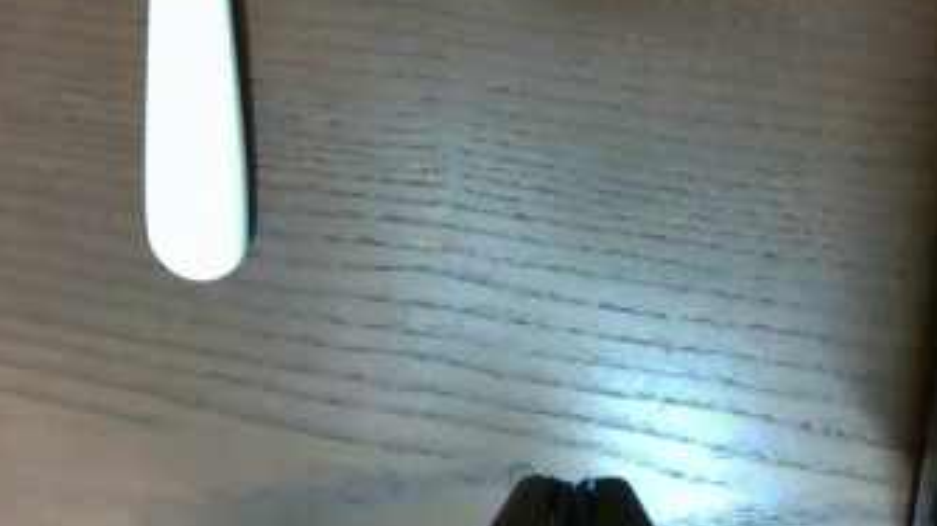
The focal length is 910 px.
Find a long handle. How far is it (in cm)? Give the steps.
Position in the image: (197, 163)
Edge pixels: (149, 23), (230, 23)
Apparent size = 230 - 149 = 81 px
True size ≈ 1.7 cm
Distance from the camera = focal length × true size / apparent size = 910 × 1.7 / 81 = 19.1 cm
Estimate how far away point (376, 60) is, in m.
0.19
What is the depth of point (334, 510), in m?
0.23
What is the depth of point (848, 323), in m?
0.20
